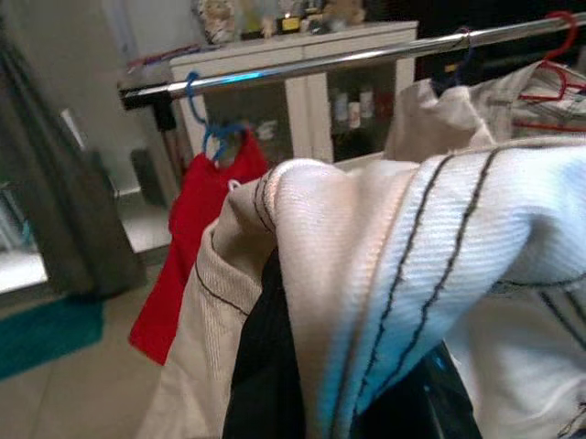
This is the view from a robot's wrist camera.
The distance between the camera and the point at 219,316 comes out to 11.3 centimeters.
Relative to the camera, the cloth at 412,238 sits at a depth of 5.5 centimeters.
From the lens, the point at 336,23 is about 107.4 centimeters away.
From the camera, the point at 326,32 is more distant than the point at 192,421 by 93.3 centimeters.
The distance from the cloth at 412,238 to the point at 59,142 is 127.9 centimeters.
For the point at 59,142 versus the point at 271,341, the deeper object is the point at 59,142.
